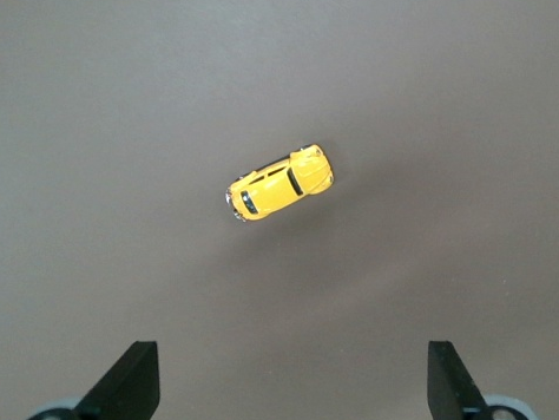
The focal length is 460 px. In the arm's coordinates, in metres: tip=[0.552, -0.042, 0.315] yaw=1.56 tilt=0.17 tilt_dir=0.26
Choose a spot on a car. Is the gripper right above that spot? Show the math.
Car: pixel (280, 183)
Where the gripper would land: (297, 164)
Offset right in the image: about -0.018 m
Offset up in the image: about -0.016 m
Image right, in the arm's axes = (cos(yaw), sin(yaw)) = (cos(1.56), sin(1.56)) = (0.011, 1.000)
Image up, in the arm's axes = (-sin(yaw), cos(yaw)) = (-1.000, 0.011)
Move = offset right * image right + offset up * image up = -0.018 * (0.011, 1.000) + (-0.016) * (-1.000, 0.011) = (0.016, -0.018) m
Goal = tip + move = (0.552, -0.042) + (0.016, -0.018) = (0.568, -0.060) m
Distance to move = sqrt(0.016^2 + (-0.018)^2) = 0.024 m
Lined up (within 0.02 m)? 0.024 >= 0.02, so no
